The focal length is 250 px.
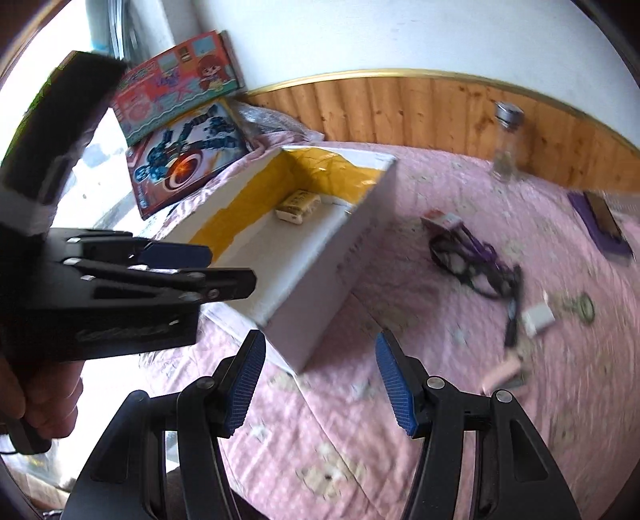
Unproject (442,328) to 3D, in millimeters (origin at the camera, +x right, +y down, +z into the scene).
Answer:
(144, 67, 260)

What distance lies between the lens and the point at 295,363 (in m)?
0.244

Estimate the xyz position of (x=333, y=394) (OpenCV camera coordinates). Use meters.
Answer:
(0.014, 0.130, 0.239)

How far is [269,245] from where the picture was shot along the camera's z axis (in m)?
0.416

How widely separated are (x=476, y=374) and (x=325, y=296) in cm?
19.1

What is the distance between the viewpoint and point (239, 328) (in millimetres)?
226

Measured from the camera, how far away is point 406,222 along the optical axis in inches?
15.56

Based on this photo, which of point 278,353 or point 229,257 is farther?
point 229,257

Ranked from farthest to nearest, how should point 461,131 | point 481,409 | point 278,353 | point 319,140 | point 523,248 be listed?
point 319,140
point 461,131
point 523,248
point 278,353
point 481,409

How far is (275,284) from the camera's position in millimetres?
357

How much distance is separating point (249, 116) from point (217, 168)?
236mm

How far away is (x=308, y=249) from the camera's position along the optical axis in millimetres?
393

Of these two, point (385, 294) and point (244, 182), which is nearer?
point (385, 294)

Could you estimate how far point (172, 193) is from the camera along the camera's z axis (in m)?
0.657

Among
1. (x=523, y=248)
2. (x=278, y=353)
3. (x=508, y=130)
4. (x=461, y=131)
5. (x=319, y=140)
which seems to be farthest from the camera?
(x=319, y=140)

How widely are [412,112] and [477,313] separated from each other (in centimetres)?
54.7

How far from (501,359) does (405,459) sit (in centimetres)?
15.4

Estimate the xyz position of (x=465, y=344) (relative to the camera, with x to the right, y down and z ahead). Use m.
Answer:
(0.167, 0.084, 0.239)

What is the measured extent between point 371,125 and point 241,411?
0.748 metres

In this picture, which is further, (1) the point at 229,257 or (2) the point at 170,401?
(1) the point at 229,257

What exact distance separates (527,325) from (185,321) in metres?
0.349

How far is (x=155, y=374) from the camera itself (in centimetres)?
28.9

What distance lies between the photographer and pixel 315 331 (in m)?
0.259
